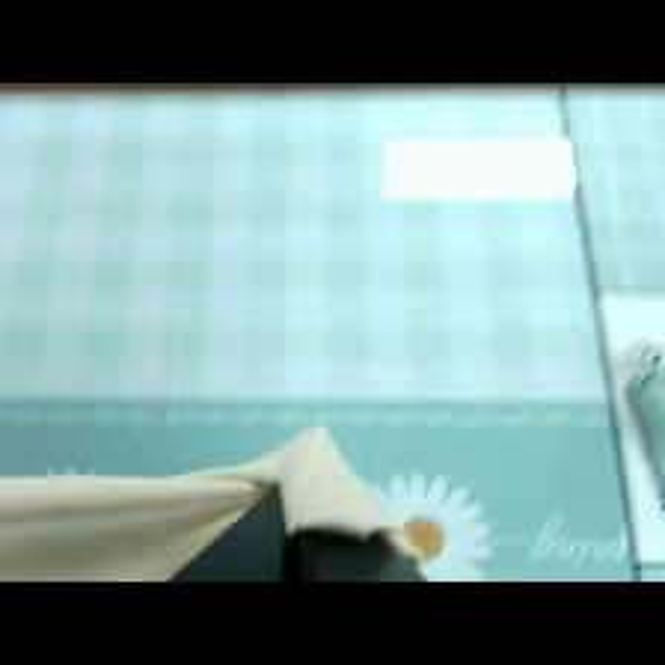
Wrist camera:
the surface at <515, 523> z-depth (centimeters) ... 60
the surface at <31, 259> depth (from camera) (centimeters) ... 71
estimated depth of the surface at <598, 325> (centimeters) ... 68
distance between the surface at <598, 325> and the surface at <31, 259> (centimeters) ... 58
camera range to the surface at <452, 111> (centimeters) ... 77
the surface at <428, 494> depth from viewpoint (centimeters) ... 62
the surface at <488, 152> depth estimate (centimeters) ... 75
